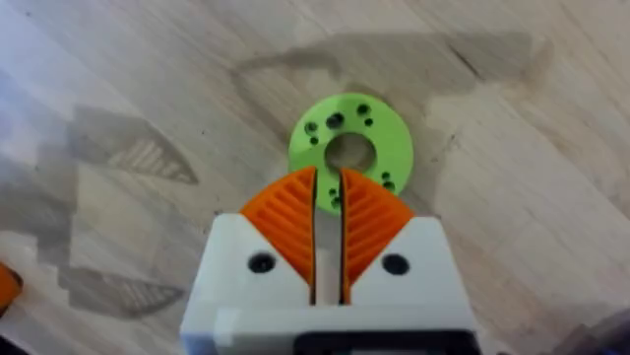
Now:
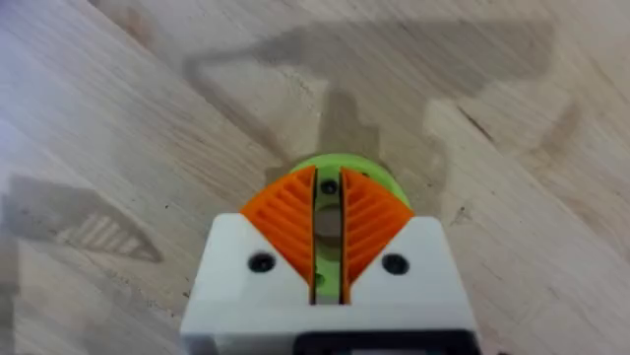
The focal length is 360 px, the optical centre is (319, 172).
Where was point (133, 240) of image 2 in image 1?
[174, 163]
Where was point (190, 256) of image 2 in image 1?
[221, 178]
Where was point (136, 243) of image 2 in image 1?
[176, 166]
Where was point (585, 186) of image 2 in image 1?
[558, 117]
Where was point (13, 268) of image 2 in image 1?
[72, 188]
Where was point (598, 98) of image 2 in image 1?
[567, 38]
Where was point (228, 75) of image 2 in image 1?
[258, 18]
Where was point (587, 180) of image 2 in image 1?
[559, 112]
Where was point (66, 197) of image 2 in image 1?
[119, 124]
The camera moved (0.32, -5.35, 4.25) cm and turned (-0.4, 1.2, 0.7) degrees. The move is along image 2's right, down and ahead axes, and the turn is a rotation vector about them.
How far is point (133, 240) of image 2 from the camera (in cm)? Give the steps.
In image 1: (174, 163)
Lens distortion: small
Corrected for the turn = (174, 163) rotated by (0.4, -1.2, -0.7) degrees = (165, 162)
Shift in y = 162 - 240 = -78 px
Pixels from centre = 162 - 172 = -10 px
Depth = (focal length · move down - pixels from centre · move ahead) / shift = (360 · (-5.35) - (-10) · 4.25) / (-78) = (-1926 - (-42.5)) / (-78) = -1883.5 / (-78) = 24.1 cm
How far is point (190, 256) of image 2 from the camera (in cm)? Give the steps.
In image 1: (221, 178)
Lens distortion: small
Corrected for the turn = (221, 178) rotated by (0.4, -1.2, -0.7) degrees = (213, 177)
Shift in y = 177 - 256 = -79 px
Pixels from centre = 177 - 172 = 5 px
Depth = (focal length · move down - pixels from centre · move ahead) / shift = (360 · (-5.35) - 5 · 4.25) / (-79) = (-1926 - 21.25) / (-79) = -1947.25 / (-79) = 24.6 cm
